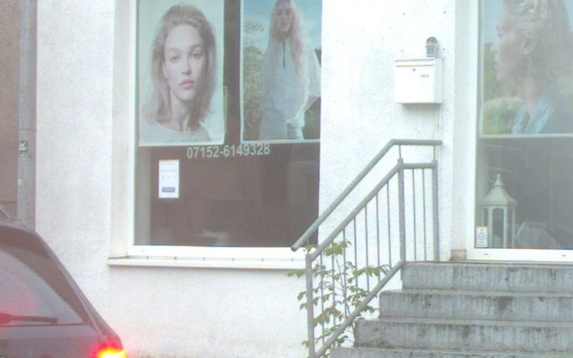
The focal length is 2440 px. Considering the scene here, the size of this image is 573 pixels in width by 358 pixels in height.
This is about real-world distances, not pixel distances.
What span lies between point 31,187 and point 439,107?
282 inches

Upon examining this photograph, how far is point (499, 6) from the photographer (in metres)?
17.7

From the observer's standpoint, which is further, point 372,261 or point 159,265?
point 159,265

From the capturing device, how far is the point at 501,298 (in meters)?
16.4

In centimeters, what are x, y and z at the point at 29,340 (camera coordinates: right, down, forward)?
(-87, 55, 834)

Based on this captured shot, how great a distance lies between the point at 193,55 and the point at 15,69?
4.51m

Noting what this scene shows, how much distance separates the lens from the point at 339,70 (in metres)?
18.4

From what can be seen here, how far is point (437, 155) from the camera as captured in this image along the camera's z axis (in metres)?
17.8

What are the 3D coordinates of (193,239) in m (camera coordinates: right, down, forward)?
(-0.77, 0.50, 20.25)

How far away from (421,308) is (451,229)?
1.08 metres

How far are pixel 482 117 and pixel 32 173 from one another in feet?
24.2

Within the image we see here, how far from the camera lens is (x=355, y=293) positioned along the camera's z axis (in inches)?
719

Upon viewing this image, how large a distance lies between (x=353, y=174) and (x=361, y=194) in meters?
0.16

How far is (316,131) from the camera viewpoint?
18889mm

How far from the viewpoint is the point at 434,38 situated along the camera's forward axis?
17.9 meters

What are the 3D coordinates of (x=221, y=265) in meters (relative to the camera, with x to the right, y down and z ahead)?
(-0.50, 0.67, 19.03)

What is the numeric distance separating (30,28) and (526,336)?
9351 millimetres

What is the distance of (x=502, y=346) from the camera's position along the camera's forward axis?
16.0m

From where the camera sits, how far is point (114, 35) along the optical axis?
1991 centimetres
